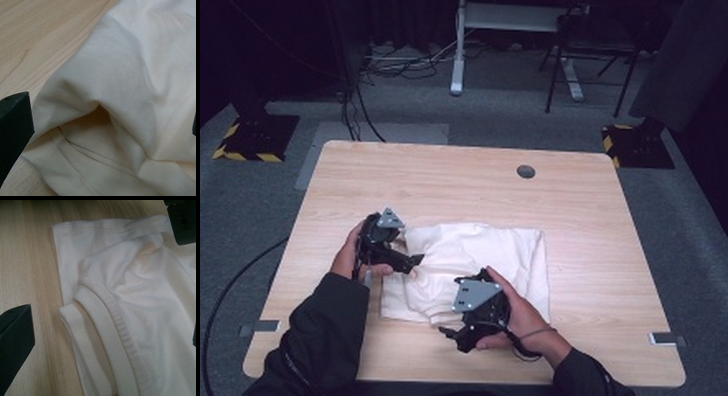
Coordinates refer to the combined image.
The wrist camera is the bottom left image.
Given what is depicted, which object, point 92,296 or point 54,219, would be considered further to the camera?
point 54,219

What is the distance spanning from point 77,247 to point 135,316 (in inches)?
3.75

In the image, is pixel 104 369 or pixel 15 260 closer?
pixel 104 369

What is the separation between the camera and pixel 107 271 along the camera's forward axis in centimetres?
15.1

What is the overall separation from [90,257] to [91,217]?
0.077 meters

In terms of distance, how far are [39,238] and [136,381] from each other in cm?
15.8

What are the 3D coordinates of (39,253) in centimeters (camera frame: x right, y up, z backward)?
(-5.7, 4.3, -17.1)

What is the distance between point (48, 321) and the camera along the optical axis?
0.140m

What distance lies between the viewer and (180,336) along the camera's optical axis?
0.446ft

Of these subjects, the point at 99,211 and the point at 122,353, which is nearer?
the point at 122,353

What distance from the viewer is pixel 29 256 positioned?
16.7 cm

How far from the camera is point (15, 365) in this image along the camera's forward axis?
0.239 feet

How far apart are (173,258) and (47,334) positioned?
0.440 feet

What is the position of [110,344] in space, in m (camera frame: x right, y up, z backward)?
(0.009, -0.032, -0.121)

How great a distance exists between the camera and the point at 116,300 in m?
0.138

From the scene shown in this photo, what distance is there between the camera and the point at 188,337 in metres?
0.136

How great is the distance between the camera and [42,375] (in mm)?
121

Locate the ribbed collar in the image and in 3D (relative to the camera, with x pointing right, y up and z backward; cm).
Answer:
[108,322], at (0.7, -1.8, -12.6)

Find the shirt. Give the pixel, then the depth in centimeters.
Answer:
[151, 291], 15.4 centimeters
